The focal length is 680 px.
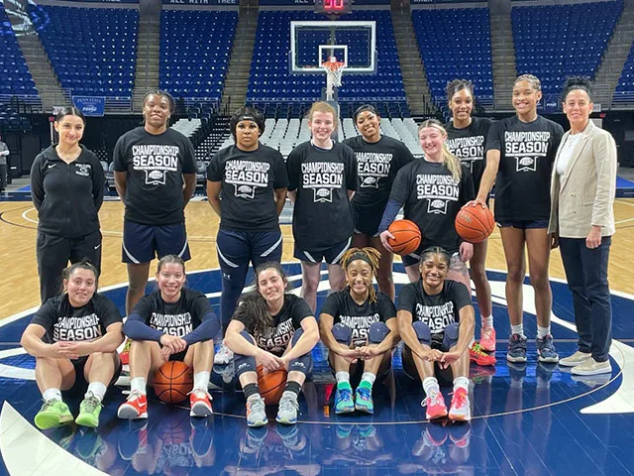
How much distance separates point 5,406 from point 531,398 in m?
2.80

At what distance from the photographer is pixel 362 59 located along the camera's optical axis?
17.8 meters

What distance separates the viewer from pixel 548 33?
2160cm

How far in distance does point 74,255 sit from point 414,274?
205 centimetres

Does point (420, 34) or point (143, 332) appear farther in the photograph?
point (420, 34)

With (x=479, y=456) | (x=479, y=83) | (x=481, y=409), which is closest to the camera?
(x=479, y=456)

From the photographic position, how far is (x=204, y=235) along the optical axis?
367 inches

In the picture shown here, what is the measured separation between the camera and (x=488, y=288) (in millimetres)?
4427

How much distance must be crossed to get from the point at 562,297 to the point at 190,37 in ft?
62.1

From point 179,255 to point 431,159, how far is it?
1.64 metres

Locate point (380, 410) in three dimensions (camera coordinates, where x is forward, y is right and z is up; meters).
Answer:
(3.52, 0.33, -0.90)

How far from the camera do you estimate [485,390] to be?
3.79 meters

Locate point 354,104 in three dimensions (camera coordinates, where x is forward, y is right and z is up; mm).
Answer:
(19049, 1046, 3755)

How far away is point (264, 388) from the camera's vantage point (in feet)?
11.5

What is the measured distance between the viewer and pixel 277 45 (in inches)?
865

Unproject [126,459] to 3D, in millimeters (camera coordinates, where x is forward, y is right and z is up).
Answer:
(2928, -830, -964)

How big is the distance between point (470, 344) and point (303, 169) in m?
1.42

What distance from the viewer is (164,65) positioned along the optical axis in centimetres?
2101

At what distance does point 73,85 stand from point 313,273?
56.9 ft

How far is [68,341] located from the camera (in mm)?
3462

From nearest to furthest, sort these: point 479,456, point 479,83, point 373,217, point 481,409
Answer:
point 479,456 → point 481,409 → point 373,217 → point 479,83

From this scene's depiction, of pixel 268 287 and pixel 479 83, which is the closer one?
pixel 268 287

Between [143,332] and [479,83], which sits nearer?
[143,332]
